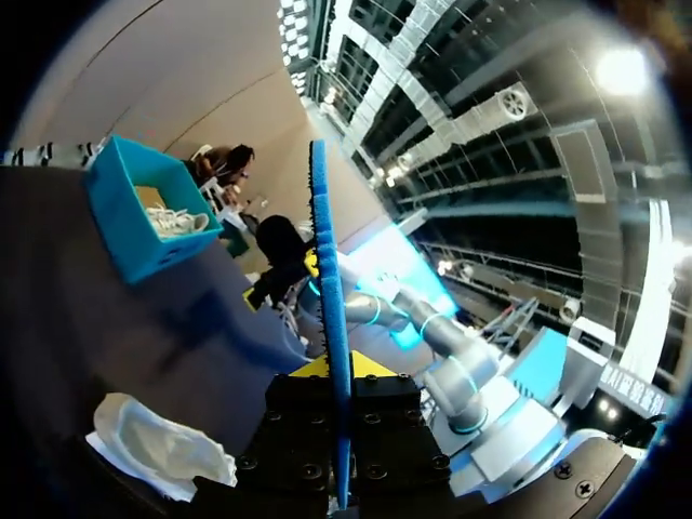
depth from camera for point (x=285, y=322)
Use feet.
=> Approximately 5.1 ft.
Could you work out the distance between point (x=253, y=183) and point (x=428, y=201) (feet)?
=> I get 19.8 ft.
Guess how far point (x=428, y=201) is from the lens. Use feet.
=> That's 22.6 ft.
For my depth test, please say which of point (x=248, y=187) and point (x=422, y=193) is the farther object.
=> It would be point (x=422, y=193).
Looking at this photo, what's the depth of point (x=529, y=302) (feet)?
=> Somewhere near 3.9 ft.
